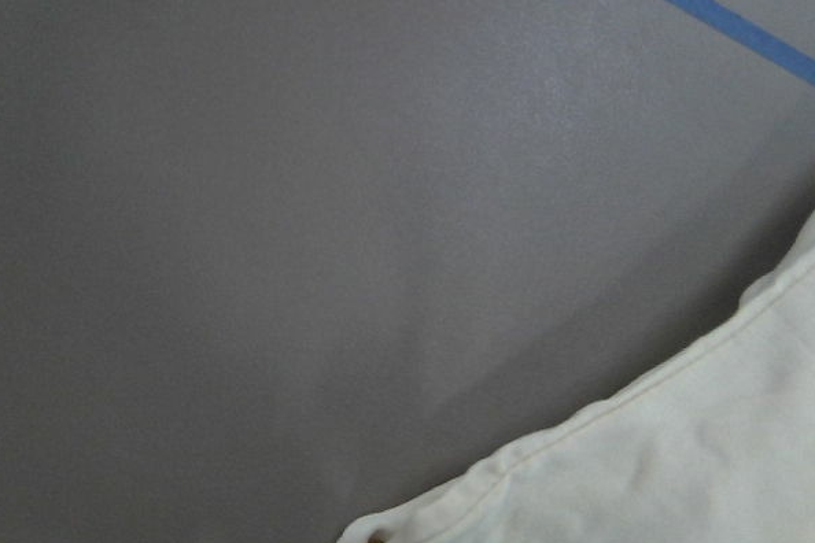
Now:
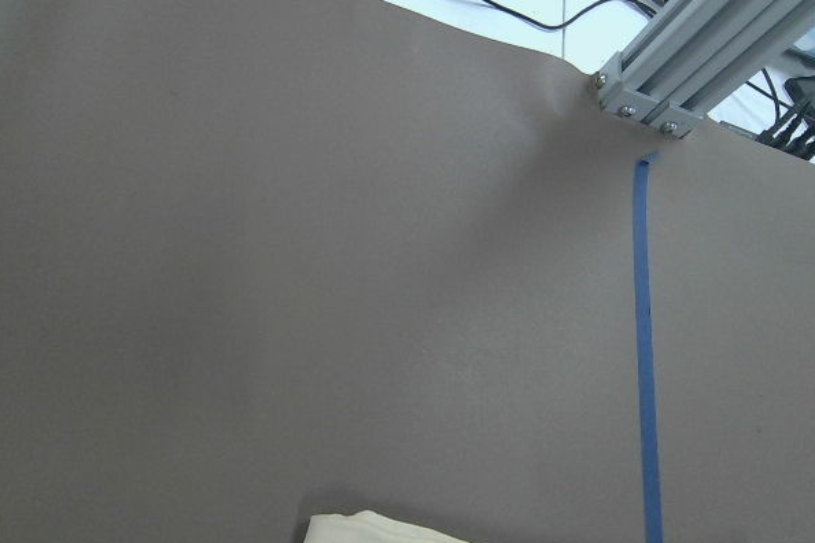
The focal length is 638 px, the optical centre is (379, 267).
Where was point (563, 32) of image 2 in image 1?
out of view
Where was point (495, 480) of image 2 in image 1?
out of view
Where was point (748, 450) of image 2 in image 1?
out of view
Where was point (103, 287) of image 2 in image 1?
out of view
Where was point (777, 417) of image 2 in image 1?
out of view
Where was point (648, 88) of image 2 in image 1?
out of view
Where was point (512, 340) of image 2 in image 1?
out of view
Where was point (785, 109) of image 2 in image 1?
out of view
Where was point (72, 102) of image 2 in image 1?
out of view
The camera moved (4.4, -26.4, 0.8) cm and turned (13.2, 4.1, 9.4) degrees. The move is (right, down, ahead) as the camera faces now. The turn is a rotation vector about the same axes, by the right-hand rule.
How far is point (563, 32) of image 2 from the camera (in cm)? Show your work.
In image 1: out of view, so can't triangulate
Depth ≈ 60.5 cm
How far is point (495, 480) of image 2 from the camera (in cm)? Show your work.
In image 1: out of view, so can't triangulate
Depth ≈ 29.4 cm
